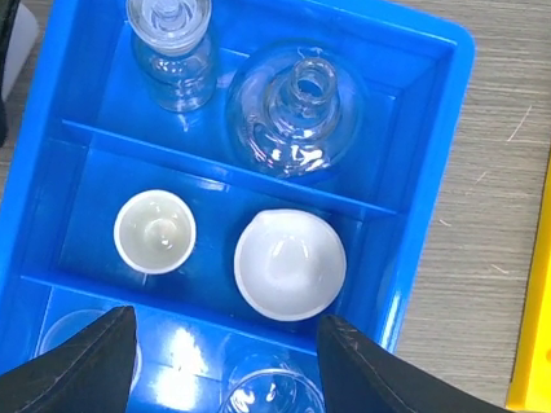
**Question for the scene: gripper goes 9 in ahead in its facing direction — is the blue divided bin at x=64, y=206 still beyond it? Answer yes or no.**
no

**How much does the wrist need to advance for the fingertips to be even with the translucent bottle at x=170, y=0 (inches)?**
6.1 in

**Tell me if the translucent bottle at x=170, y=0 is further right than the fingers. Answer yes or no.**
no

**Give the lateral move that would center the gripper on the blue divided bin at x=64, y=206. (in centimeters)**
left: 9.7 cm

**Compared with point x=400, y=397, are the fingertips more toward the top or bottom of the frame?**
top

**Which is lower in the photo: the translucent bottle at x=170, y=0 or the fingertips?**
the fingertips

